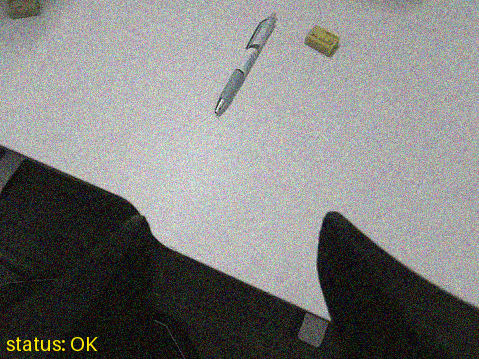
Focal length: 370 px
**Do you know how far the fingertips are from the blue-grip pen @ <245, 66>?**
About 29.3 cm

